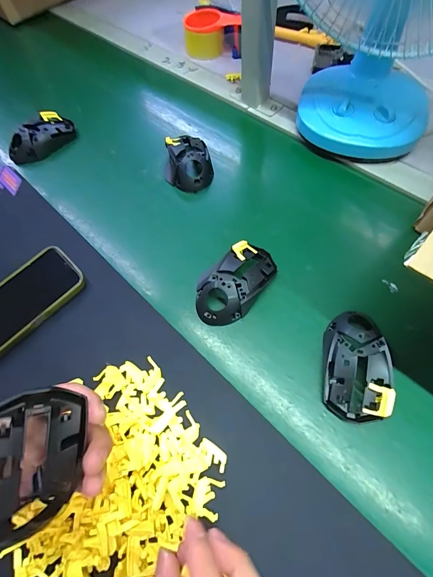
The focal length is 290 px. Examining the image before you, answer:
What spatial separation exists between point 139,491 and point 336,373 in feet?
0.699

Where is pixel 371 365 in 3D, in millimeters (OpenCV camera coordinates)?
(154, 77, 290)

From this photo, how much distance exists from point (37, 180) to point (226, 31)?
459mm

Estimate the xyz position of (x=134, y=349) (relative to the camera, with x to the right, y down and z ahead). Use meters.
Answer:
(-0.090, 0.067, 0.329)

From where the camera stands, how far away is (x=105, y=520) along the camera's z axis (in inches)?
9.52

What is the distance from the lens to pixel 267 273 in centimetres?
35.7

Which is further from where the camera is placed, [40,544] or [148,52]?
[148,52]

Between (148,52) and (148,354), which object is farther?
(148,52)

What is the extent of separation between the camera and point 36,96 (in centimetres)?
92.8

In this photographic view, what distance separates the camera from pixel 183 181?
440mm

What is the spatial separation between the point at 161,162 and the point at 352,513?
510 mm

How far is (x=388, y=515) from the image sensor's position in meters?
0.264

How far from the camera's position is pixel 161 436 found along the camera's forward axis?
0.283 meters

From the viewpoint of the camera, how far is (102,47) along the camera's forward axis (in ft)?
2.251

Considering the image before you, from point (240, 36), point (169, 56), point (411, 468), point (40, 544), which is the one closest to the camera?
point (40, 544)

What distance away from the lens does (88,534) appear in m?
0.239

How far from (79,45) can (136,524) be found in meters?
0.951

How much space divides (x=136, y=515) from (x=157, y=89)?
686 millimetres

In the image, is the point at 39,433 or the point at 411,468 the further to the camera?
the point at 411,468

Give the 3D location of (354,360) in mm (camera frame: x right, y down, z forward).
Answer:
(139, 72, 294)

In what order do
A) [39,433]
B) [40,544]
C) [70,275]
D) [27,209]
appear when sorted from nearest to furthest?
[39,433], [40,544], [70,275], [27,209]

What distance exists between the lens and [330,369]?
304 mm

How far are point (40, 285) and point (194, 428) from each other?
262 mm
